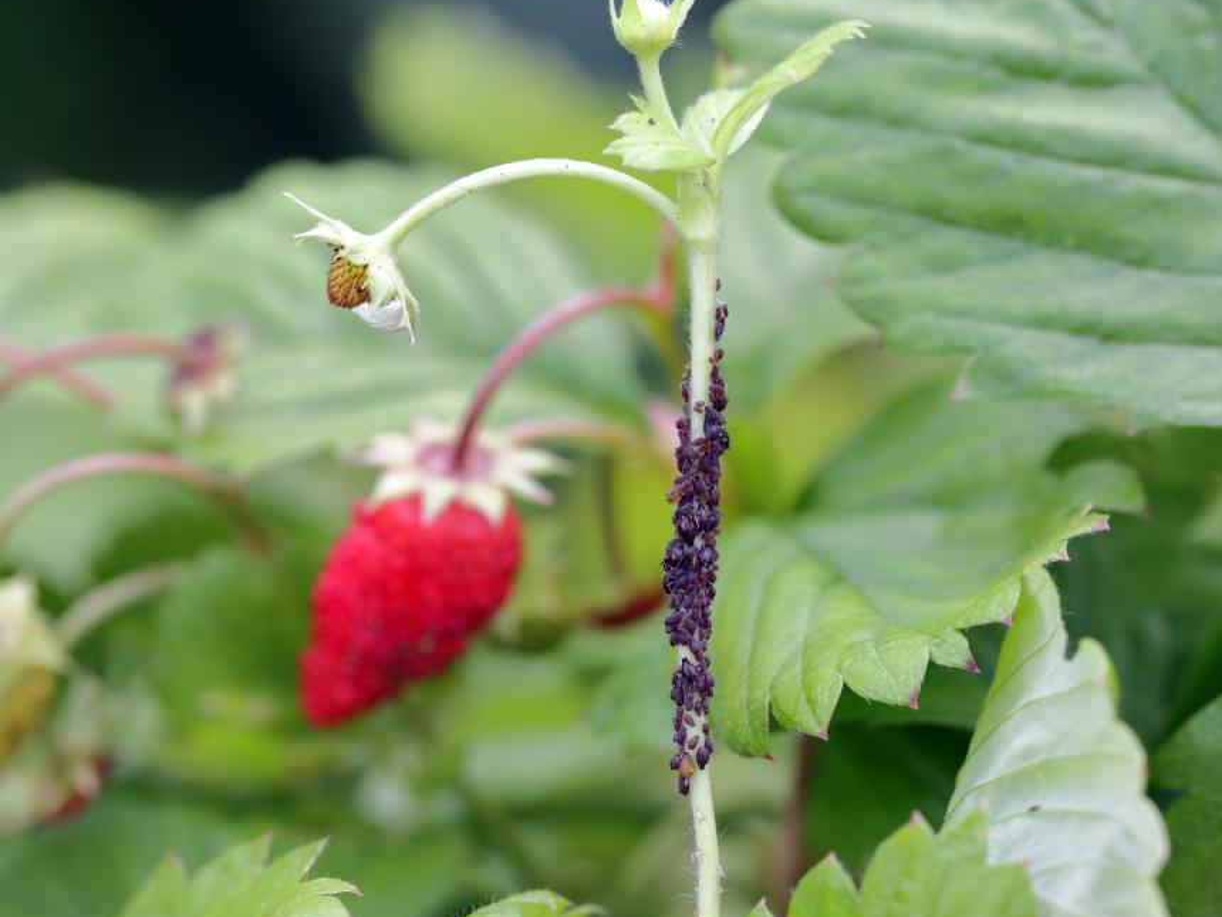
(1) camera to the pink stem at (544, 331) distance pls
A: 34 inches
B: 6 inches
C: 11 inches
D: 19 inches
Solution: B
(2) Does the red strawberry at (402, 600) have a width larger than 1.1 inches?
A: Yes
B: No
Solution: B
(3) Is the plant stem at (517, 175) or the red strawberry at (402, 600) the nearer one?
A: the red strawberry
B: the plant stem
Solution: B
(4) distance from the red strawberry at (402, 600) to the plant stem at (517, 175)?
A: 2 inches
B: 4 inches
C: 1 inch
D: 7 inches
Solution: A
